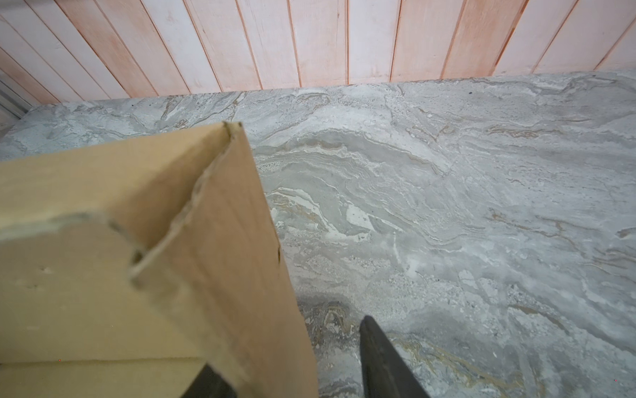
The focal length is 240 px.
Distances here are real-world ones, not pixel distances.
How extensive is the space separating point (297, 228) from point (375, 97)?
0.220 m

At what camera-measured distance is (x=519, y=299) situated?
0.705 ft

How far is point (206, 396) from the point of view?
0.194 feet

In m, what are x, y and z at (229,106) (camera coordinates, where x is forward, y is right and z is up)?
(0.385, -0.149, 0.145)

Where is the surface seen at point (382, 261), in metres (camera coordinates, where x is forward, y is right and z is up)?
(0.240, 0.062, -0.058)

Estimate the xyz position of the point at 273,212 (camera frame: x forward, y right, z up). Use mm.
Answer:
(280, -55, -15)

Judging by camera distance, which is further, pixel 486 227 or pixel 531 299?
pixel 486 227

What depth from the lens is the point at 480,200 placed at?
0.857 feet

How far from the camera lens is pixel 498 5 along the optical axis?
0.290 meters

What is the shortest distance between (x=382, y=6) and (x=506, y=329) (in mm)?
345

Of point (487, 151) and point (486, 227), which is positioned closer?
point (486, 227)

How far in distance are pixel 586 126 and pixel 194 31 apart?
517 mm

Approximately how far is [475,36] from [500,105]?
8.9 cm

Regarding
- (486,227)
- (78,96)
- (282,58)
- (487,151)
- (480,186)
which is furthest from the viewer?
(78,96)

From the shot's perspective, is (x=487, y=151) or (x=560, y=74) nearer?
(x=487, y=151)

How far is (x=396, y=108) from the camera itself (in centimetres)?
34.0

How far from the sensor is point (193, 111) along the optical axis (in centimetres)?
39.0

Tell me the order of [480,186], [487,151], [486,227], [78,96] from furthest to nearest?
[78,96] → [487,151] → [480,186] → [486,227]

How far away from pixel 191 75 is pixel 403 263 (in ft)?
1.408

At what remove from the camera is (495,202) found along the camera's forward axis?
258 mm

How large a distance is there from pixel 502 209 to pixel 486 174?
0.135 ft

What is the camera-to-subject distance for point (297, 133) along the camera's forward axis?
0.338m

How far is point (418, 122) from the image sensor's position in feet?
1.056
